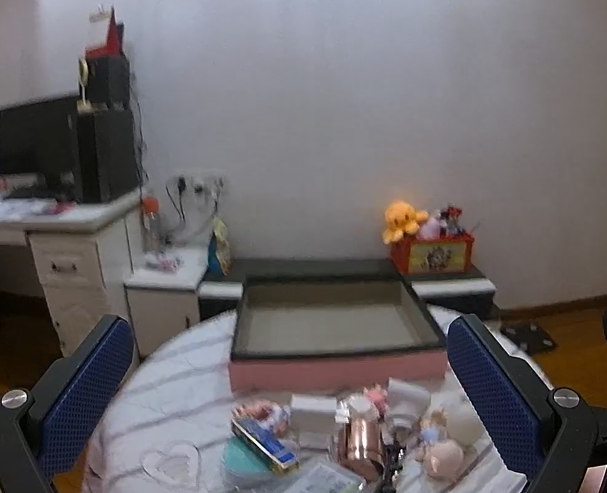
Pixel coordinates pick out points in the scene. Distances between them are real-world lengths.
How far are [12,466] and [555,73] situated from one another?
2104 mm

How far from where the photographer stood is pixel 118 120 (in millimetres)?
1300

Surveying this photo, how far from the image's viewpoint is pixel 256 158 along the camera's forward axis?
155.7 cm

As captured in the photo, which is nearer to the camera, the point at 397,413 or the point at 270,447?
the point at 270,447

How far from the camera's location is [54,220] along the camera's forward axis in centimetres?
109.5

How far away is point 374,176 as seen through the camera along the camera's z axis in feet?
5.222

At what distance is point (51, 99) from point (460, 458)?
1.806 m

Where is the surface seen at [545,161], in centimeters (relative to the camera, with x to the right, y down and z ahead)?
(120.9, -38.9, 157.4)

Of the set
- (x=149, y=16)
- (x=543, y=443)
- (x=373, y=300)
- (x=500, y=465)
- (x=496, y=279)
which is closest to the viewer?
(x=543, y=443)

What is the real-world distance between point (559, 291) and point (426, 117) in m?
1.291

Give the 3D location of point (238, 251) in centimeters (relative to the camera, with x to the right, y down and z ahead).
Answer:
(-29.3, 2.5, 169.3)

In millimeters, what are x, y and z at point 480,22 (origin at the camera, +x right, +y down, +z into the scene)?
(826, -994, 1371)

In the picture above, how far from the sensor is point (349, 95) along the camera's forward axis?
4.857 ft

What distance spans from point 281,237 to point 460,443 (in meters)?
1.395

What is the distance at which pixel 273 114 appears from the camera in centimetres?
150.0

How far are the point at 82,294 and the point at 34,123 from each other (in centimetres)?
85.5

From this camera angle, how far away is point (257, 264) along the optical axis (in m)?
1.629

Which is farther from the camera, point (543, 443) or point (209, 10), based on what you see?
point (209, 10)

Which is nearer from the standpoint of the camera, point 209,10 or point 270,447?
point 270,447

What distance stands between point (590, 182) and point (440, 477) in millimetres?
2012

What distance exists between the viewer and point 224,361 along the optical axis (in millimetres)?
500

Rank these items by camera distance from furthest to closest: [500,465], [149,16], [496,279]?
[496,279], [149,16], [500,465]

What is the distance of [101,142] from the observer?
122.2 cm
